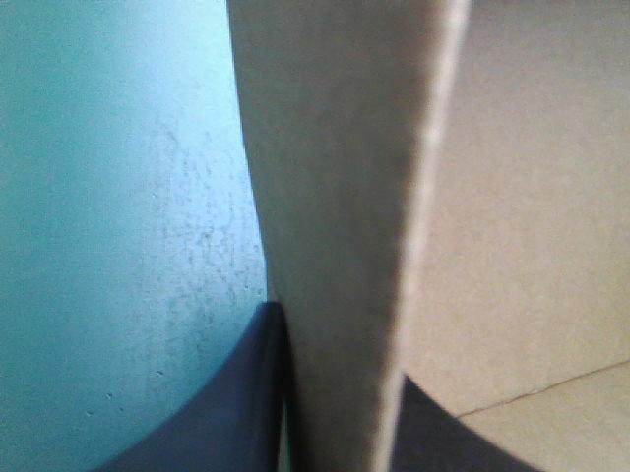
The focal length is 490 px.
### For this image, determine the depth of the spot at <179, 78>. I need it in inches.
15.4 inches

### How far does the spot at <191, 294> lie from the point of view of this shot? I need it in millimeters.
327 millimeters

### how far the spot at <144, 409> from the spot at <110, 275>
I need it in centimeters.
8.6 centimeters

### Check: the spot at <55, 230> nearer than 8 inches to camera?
no

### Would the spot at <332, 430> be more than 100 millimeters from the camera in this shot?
no

